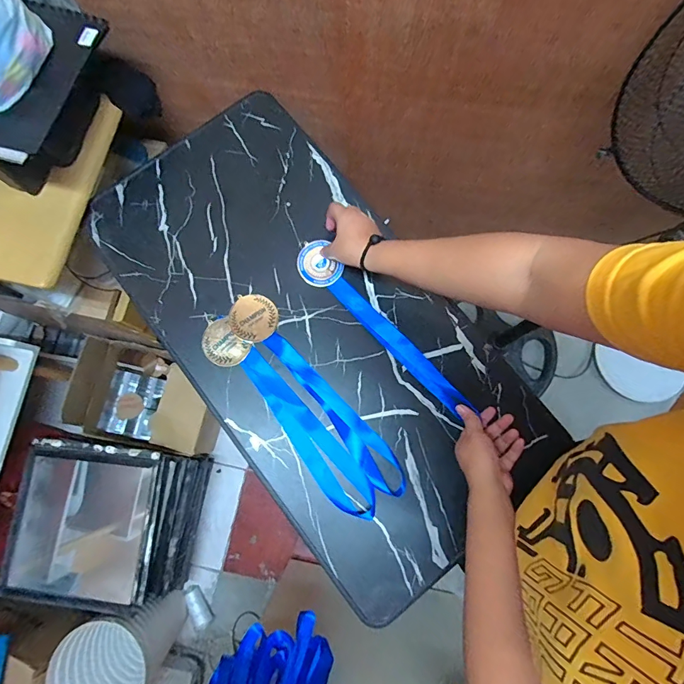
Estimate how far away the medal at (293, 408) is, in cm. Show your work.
Edge pixels: (208, 325), (372, 515)
Physical size ~ 36.8 cm
Apparent size = sqrt((372 - 208)**2 + (515 - 325)**2) = 251 px
Focal length ~ 400 px
Depth = focal length * physical size / apparent size = 400 * 36.8 / 251 = 58.6 cm
